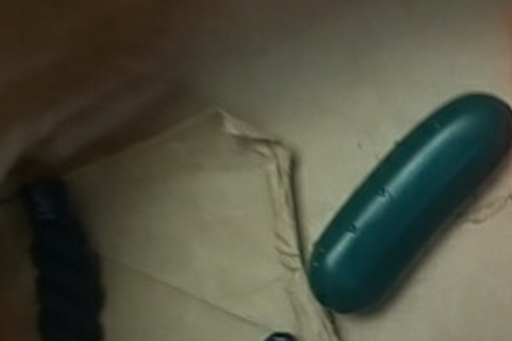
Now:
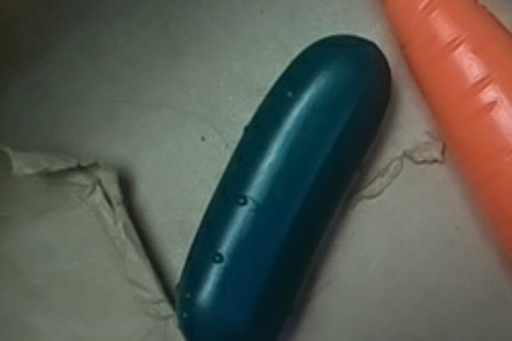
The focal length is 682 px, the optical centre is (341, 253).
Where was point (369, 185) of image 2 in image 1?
[475, 212]
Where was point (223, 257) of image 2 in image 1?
[356, 229]
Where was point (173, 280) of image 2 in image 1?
[309, 242]
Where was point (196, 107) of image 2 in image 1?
[360, 122]
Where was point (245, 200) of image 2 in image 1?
[384, 192]
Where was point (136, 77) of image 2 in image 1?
[323, 88]
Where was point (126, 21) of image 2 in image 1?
[327, 47]
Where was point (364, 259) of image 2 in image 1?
[457, 269]
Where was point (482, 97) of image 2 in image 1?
out of view
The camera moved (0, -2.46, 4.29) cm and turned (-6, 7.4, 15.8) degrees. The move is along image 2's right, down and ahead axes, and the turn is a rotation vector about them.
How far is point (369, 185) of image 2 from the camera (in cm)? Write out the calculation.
In image 1: (475, 212)
Lens distortion: small
Corrected for the turn = (475, 212) rotated by (6, -7.4, -15.8) degrees = (362, 119)
Shift in y = 119 - 185 = -66 px
Pixels from centre = 119 - 253 = -134 px
Depth = (focal length * move down - pixels from centre * move ahead) / shift = (682 * (-2.46) - (-134) * 4.29) / (-66) = (-1677.72 - (-574.86)) / (-66) = -1102.86 / (-66) = 16.7 cm
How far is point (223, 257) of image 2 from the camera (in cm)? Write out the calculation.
In image 1: (356, 229)
Lens distortion: small
Corrected for the turn = (356, 229) rotated by (6, -7.4, -15.8) degrees = (251, 166)
Shift in y = 166 - 257 = -91 px
Pixels from centre = 166 - 253 = -87 px
Depth = (focal length * move down - pixels from centre * move ahead) / shift = (682 * (-2.46) - (-87) * 4.29) / (-91) = (-1677.72 - (-373.23)) / (-91) = -1304.49 / (-91) = 14.3 cm
